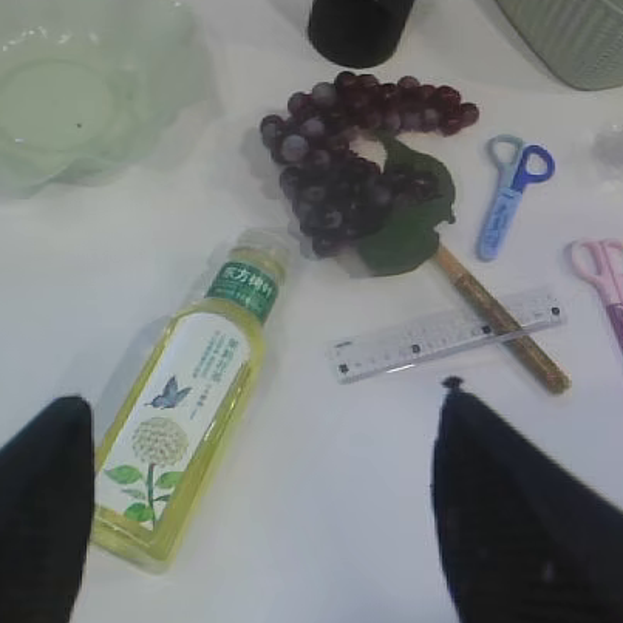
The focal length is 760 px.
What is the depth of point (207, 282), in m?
0.515
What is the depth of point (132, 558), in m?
0.406
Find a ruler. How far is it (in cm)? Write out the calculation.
Position in the image: (444, 334)
Endpoints: (439, 313), (451, 355)
Size in pixels = √((451 − 439)² + (355 − 313)²) = 44 px
Real size ≈ 2.9 cm
Distance = focal length × real size ÷ size in pixels = 760 × 2.9 ÷ 44 = 50.1 cm
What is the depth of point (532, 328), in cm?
51.8
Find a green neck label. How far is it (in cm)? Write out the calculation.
Position in the image: (241, 282)
Endpoints: (219, 275), (274, 302)
Size in pixels = √((274 − 219)² + (302 − 275)²) = 61 px
Real size ≈ 3.8 cm
Distance = focal length × real size ÷ size in pixels = 760 × 3.8 ÷ 61 = 47.3 cm
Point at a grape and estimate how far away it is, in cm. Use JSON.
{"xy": [292, 150], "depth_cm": 51.2}
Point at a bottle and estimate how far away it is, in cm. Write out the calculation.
Position in the image: (160, 452)
Endpoints: (143, 369), (241, 415)
Size in pixels = √((241 − 143)² + (415 − 369)²) = 108 px
Real size ≈ 6.0 cm
Distance = focal length × real size ÷ size in pixels = 760 × 6.0 ÷ 108 = 42.2 cm
